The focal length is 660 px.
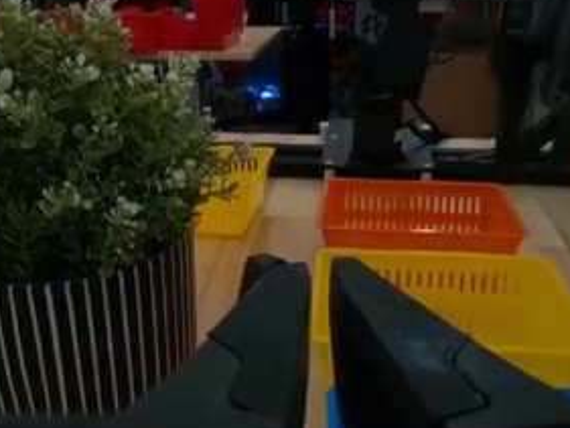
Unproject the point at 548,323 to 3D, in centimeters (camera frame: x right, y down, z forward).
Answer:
(15.5, 6.4, 39.2)

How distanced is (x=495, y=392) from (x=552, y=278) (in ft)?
1.195

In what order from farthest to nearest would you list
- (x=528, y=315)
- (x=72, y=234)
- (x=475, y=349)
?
1. (x=528, y=315)
2. (x=72, y=234)
3. (x=475, y=349)

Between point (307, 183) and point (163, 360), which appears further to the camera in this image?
point (307, 183)

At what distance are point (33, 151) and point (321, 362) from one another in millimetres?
213

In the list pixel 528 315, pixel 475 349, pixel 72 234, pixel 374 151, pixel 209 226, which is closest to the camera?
pixel 475 349

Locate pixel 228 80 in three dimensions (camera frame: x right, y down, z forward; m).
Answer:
(-0.188, -0.442, 2.142)

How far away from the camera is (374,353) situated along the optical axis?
0.081 metres

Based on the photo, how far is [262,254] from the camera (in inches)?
22.64

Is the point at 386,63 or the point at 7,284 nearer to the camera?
the point at 7,284

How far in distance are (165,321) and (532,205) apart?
497mm

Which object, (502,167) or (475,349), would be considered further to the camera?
(502,167)

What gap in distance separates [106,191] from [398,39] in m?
0.478

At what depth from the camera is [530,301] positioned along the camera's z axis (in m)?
0.419

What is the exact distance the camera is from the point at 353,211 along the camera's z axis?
1.945 feet

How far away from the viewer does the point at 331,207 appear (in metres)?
0.587

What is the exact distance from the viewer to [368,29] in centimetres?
68.3

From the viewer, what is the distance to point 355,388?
8.8 centimetres

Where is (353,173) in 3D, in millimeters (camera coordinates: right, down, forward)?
(79, -47, 758)

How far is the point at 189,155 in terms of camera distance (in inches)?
12.08

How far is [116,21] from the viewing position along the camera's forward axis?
29.8 cm

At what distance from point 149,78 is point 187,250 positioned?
89 millimetres

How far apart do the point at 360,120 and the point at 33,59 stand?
497 millimetres
